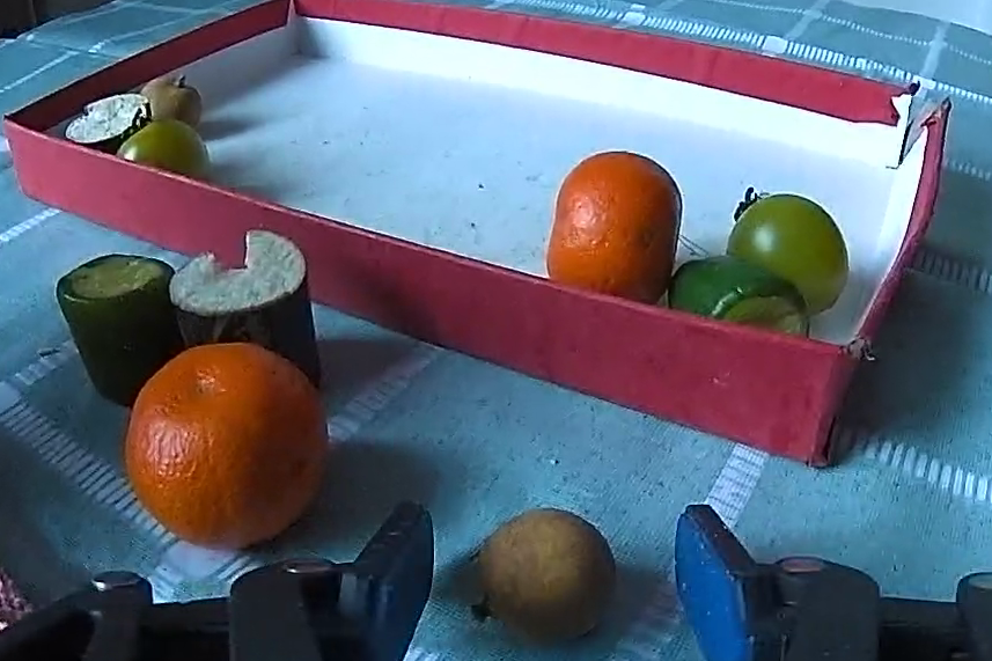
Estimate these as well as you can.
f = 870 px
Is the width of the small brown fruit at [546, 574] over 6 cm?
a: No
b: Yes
a

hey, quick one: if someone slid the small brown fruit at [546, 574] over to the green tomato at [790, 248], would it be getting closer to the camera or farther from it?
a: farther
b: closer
a

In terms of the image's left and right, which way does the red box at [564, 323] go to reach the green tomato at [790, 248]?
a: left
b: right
b

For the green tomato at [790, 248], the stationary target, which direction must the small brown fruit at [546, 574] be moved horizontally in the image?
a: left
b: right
b

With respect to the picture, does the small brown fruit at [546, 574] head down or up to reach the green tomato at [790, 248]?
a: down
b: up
b

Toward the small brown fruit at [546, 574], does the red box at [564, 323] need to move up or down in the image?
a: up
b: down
b

